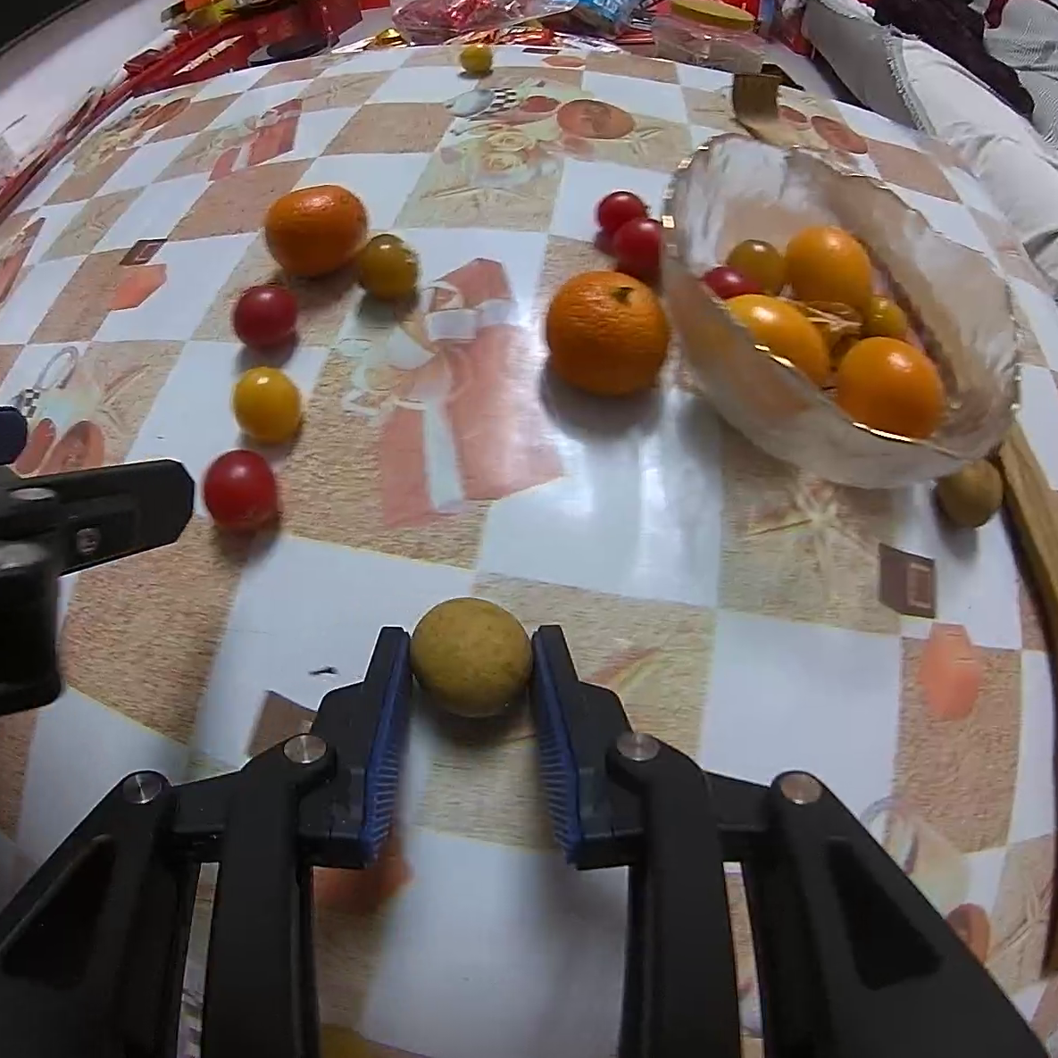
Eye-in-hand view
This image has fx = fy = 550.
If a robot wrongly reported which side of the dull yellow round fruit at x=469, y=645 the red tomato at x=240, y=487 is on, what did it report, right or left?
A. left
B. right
B
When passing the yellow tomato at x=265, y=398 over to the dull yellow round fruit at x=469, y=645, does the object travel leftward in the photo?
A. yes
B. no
B
